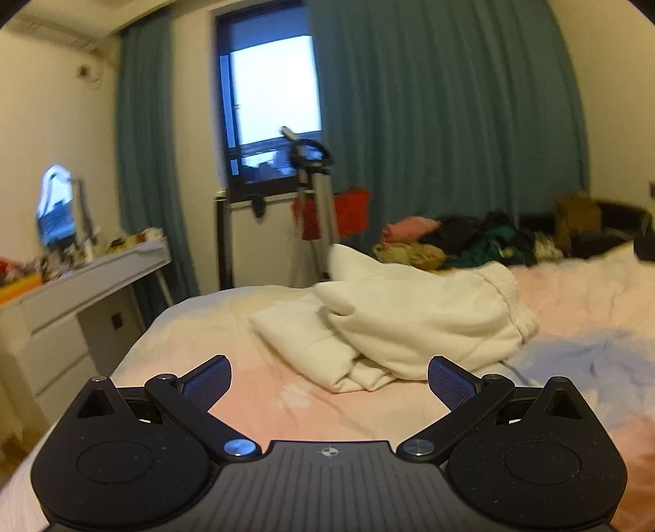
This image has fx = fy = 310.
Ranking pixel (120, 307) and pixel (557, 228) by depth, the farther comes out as pixel (120, 307).
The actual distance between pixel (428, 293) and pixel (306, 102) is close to 175cm.
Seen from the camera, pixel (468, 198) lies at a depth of 156cm.
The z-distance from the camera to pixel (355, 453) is 6cm.
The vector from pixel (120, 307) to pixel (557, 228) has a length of 274cm.
